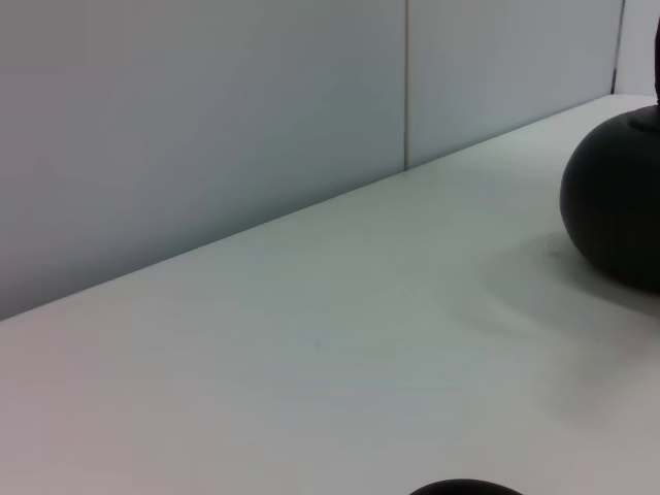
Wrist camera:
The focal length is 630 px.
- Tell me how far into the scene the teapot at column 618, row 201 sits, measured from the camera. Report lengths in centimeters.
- 32.4 cm.
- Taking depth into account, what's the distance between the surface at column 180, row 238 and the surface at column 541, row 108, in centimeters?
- 46.3 cm.
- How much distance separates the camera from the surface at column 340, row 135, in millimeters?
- 511 mm.
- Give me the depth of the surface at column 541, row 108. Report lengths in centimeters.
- 70.9 cm.
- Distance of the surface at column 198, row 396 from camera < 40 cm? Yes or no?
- Yes.
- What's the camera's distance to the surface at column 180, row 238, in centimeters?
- 43.8 cm.
